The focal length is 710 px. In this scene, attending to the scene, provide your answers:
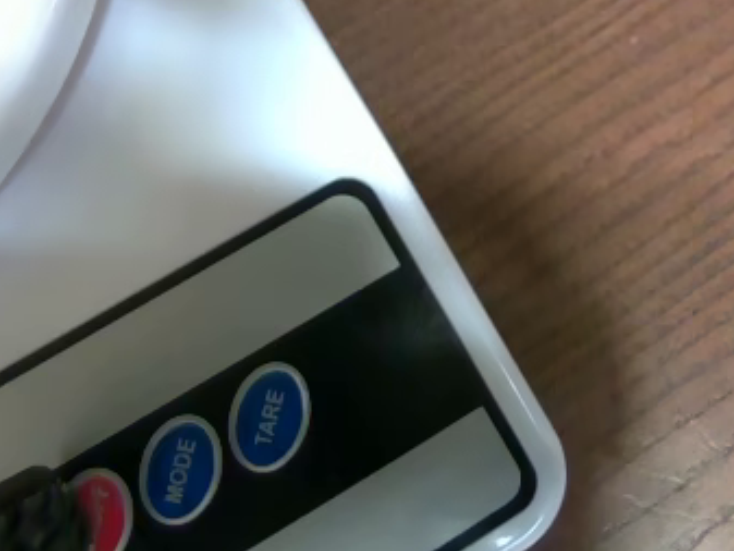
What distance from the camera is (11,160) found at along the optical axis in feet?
0.313

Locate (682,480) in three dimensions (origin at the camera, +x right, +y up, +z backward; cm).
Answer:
(5.5, -3.6, -11.9)

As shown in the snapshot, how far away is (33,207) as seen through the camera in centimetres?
9.9

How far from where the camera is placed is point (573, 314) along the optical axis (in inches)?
4.78

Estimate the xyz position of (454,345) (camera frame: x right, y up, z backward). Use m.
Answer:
(0.013, -0.010, -0.102)

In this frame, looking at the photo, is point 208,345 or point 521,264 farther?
point 521,264

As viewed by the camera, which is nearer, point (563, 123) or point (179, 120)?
point (179, 120)

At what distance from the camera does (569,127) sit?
0.124m

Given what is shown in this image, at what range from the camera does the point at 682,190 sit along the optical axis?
0.123 m

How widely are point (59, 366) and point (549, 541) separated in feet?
0.269

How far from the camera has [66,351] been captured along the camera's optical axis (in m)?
0.100

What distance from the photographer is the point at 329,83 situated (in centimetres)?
10.2

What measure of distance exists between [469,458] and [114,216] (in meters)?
0.061

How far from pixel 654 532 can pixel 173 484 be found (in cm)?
8.0

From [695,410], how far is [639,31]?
0.069 metres

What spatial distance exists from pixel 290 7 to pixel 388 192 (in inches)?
1.20

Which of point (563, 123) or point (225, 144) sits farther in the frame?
point (563, 123)

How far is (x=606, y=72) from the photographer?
0.409ft

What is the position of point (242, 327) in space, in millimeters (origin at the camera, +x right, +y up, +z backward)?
(-17, -7, -100)

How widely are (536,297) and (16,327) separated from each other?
0.080 meters

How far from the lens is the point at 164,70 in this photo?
0.101 metres
